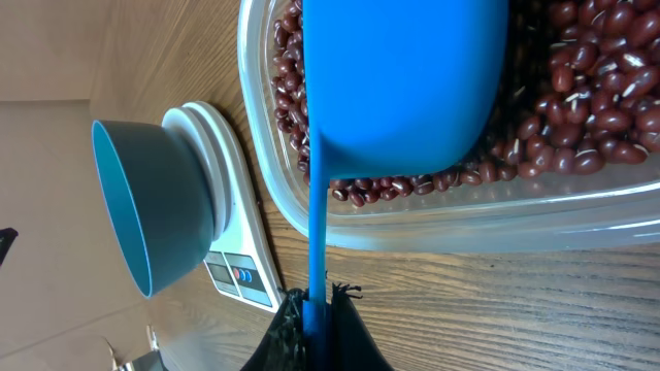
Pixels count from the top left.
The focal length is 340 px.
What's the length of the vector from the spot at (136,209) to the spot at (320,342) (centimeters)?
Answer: 21.7 cm
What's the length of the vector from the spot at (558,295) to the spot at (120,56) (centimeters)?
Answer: 69.4 cm
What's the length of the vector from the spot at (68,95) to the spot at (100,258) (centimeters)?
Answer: 46.5 cm
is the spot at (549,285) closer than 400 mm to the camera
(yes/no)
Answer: yes
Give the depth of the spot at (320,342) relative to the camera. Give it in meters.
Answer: 0.070 m
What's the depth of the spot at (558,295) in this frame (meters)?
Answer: 0.143 m
